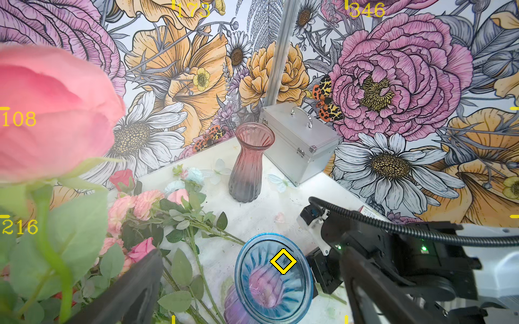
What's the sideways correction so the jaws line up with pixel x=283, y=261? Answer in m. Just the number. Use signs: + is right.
0.044
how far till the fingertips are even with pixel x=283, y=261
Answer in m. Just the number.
0.113
